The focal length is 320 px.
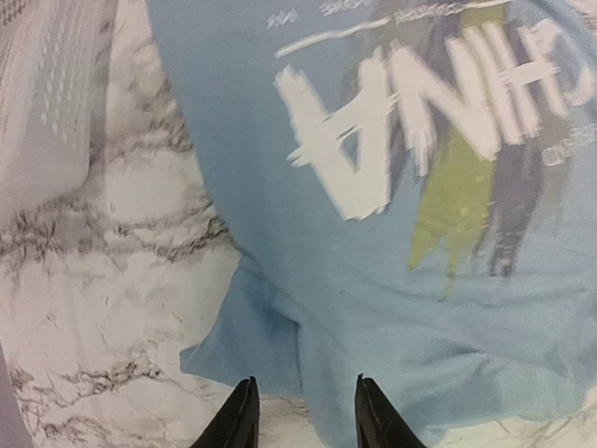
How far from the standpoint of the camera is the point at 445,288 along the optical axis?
0.184 metres

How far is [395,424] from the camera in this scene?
64 mm

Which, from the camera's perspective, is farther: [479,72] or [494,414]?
[479,72]

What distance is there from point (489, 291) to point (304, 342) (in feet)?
0.414

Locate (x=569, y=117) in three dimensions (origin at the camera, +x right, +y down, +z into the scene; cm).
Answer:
(23.9, -10.2, 20.1)

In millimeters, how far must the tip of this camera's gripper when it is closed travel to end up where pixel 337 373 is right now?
95

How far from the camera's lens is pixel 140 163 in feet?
0.664

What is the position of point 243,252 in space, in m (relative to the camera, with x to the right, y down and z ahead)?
(-0.037, 0.014, 0.193)

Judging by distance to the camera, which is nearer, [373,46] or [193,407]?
[193,407]

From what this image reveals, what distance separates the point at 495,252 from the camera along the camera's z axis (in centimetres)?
18.7

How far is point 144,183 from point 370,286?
0.167 meters

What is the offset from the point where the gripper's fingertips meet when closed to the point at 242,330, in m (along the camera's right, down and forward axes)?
(-0.039, 0.009, 0.093)

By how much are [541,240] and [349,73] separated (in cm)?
18.8

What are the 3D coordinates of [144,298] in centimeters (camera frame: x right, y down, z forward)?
(-10.8, 4.6, 19.0)

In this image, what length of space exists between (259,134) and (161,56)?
119 millimetres

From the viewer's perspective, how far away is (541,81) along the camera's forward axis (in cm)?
20.5

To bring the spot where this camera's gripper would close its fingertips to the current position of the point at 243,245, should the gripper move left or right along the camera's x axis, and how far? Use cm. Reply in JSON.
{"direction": "left", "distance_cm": 3.9}

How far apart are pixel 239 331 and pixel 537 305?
0.210 m

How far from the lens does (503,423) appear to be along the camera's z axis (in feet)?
0.568

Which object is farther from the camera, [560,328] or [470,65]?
[470,65]

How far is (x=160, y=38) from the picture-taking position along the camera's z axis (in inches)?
8.55

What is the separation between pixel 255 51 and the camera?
0.212 metres

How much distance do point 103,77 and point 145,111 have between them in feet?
0.228

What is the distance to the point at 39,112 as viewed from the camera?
0.397 feet

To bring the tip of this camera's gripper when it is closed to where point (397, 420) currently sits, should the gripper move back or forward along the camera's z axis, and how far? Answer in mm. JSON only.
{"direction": "back", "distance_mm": 27}
